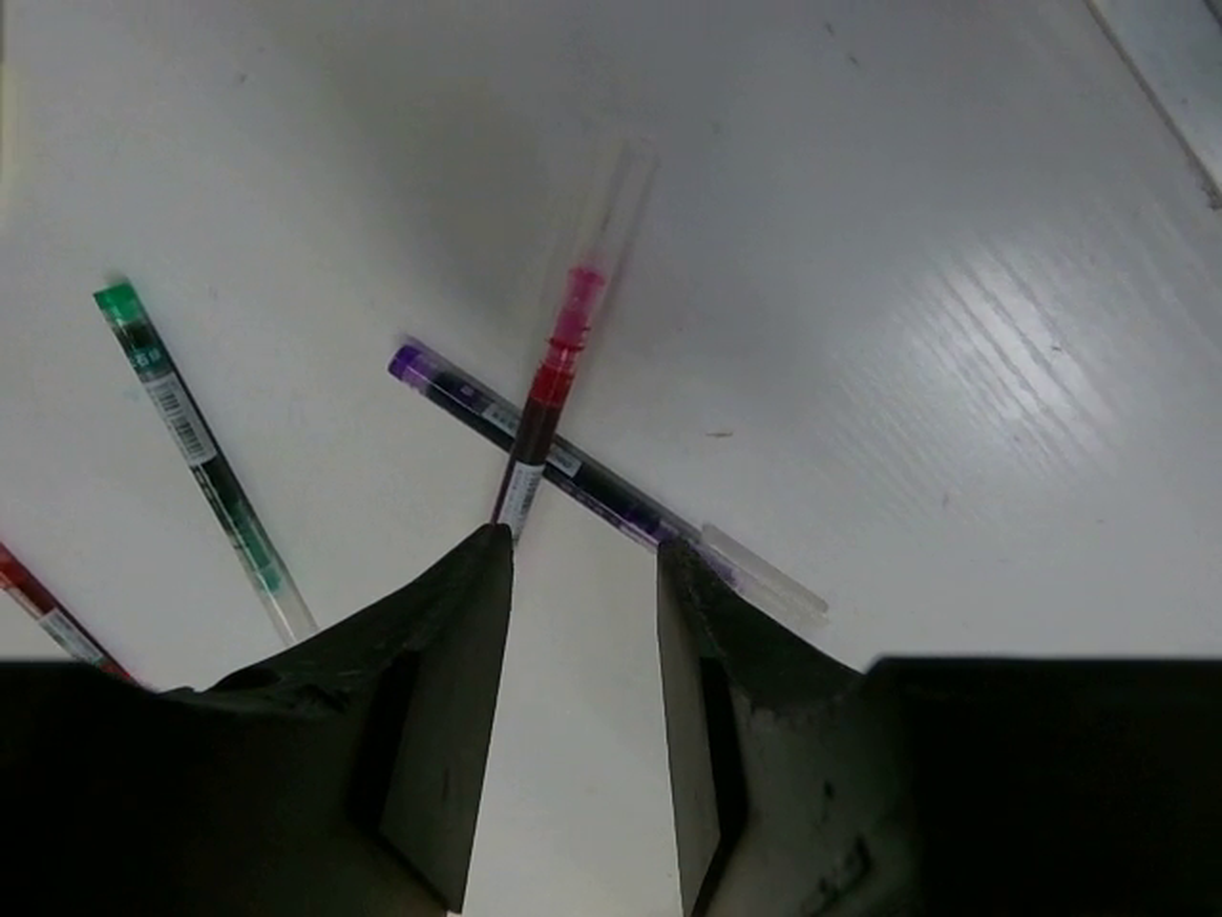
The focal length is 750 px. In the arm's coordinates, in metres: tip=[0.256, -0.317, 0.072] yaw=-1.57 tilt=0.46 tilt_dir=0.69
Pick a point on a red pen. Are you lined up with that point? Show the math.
Red pen: pixel (20, 581)
Going straight down, the gripper lands at: (655, 421)
Offset right in the picture ~ -0.274 m
Offset up in the picture ~ -0.116 m
Picture right, in the arm's axes = (cos(yaw), sin(yaw)) = (cos(-1.57), sin(-1.57)) = (0.001, -1.000)
Picture up, in the arm's axes = (-sin(yaw), cos(yaw)) = (1.000, 0.001)
Move = offset right * picture right + offset up * picture up = -0.274 * (0.001, -1.000) + (-0.116) * (1.000, 0.001) = (-0.116, 0.274) m
Goal = tip + move = (0.256, -0.317) + (-0.116, 0.274) = (0.140, -0.043) m
Length of the move = sqrt((-0.116)**2 + 0.274**2) = 0.298 m
Lined up (within 0.02 m)? 0.298 >= 0.02, so no
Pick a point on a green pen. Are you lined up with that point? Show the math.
Green pen: pixel (125, 314)
Going straight down, the gripper lands at: (655, 421)
Offset right in the picture ~ -0.161 m
Offset up in the picture ~ 0.015 m
Picture right, in the arm's axes = (cos(yaw), sin(yaw)) = (cos(-1.57), sin(-1.57)) = (0.001, -1.000)
Picture up, in the arm's axes = (-sin(yaw), cos(yaw)) = (1.000, 0.001)
Move = offset right * picture right + offset up * picture up = -0.161 * (0.001, -1.000) + 0.015 * (1.000, 0.001) = (0.015, 0.161) m
Goal = tip + move = (0.256, -0.317) + (0.015, 0.161) = (0.271, -0.156) m
Length of the move = sqrt(0.015**2 + 0.161**2) = 0.162 m
Lined up (within 0.02 m)? 0.162 >= 0.02, so no
